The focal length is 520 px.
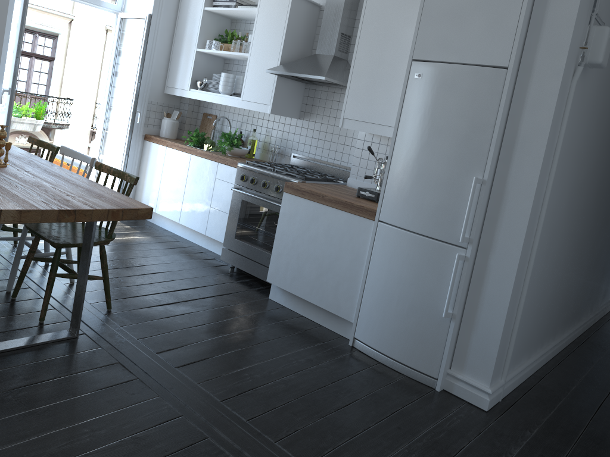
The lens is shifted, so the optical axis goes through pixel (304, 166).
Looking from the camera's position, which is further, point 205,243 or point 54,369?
point 205,243

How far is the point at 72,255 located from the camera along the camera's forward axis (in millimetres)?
3949

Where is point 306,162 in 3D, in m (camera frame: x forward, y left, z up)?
(4.68, -0.01, 0.03)

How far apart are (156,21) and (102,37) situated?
30.0ft

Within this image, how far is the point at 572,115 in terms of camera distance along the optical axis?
295 centimetres

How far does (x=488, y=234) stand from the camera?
9.36ft

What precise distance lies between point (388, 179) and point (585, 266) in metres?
2.06

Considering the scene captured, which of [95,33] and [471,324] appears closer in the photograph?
[471,324]

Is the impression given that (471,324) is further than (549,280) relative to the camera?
No

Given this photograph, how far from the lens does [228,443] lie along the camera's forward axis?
2.11m

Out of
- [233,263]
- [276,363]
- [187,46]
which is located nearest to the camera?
[276,363]

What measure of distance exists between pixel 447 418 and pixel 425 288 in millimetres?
665

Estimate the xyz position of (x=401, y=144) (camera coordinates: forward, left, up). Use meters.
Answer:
(3.14, -0.58, 0.13)

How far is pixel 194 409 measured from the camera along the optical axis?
2288 millimetres

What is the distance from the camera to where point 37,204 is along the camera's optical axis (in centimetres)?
243

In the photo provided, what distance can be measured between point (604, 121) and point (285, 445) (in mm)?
2937

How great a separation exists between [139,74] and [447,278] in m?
3.63

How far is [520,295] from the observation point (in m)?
2.90

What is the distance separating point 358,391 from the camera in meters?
2.73

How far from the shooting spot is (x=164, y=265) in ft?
13.6

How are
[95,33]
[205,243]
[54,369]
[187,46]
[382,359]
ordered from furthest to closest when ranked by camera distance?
[95,33]
[187,46]
[205,243]
[382,359]
[54,369]

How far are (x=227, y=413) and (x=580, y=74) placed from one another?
8.30 feet

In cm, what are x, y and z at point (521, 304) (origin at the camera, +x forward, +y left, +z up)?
(289, -119, -77)
